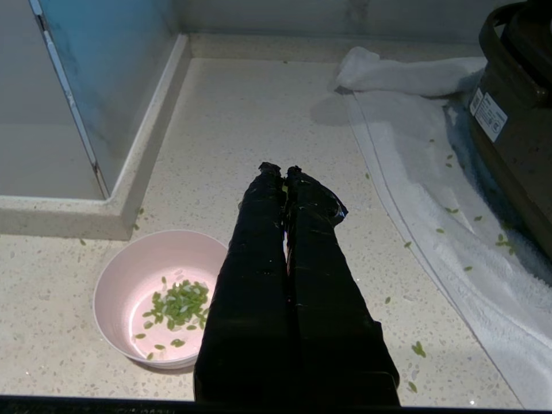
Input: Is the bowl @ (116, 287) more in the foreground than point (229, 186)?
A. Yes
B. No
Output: A.
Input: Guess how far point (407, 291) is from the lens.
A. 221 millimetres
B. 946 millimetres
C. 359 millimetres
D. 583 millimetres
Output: C.
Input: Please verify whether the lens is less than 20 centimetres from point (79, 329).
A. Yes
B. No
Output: B.
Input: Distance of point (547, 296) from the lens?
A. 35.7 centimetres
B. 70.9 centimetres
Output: A.
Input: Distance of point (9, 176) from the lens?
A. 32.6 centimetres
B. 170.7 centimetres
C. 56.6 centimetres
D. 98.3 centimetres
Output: A.
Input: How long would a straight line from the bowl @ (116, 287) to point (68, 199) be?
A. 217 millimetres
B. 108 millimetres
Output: B.
